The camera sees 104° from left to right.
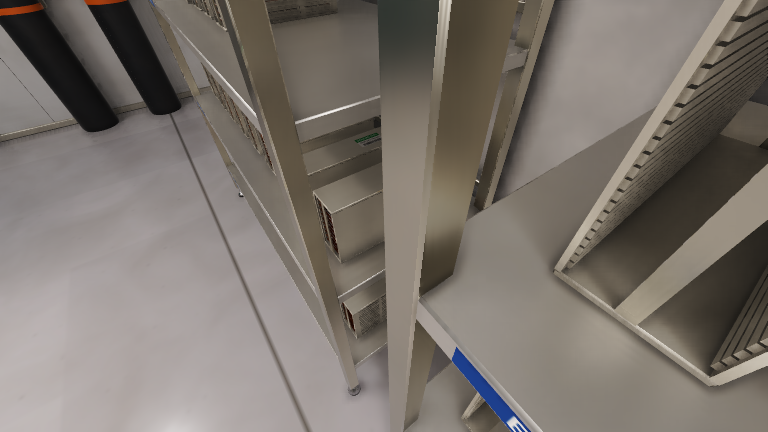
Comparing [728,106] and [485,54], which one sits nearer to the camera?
[485,54]

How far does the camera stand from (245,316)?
1.126m

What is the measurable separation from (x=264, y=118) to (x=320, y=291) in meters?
0.312

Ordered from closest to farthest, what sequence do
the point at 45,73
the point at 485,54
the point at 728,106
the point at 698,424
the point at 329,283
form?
the point at 485,54
the point at 698,424
the point at 728,106
the point at 329,283
the point at 45,73

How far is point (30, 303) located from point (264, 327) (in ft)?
3.176

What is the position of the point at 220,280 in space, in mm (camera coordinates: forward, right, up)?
(1243, -678, -268)

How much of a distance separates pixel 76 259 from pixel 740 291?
6.442 ft

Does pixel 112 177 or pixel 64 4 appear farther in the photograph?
pixel 64 4

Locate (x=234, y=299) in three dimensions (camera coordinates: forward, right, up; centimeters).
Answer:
(117.8, -58.8, -32.8)

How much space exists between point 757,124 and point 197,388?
4.349ft

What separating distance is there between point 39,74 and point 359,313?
286.7cm

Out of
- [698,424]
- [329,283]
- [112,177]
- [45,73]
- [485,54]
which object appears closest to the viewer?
[485,54]

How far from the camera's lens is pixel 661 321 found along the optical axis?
0.146 meters

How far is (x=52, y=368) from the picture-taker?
3.303 ft

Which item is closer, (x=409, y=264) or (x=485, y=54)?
(x=485, y=54)

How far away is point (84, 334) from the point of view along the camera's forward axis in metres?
1.089

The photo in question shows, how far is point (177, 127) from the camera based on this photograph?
220.5 centimetres

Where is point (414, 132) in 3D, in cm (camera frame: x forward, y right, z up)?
(10.0, 1.0, 2.8)

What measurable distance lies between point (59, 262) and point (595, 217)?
1.954 m

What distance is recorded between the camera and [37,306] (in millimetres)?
1175

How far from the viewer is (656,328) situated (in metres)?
0.144

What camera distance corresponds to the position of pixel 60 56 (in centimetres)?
188.2

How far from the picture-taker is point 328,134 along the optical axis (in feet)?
2.332
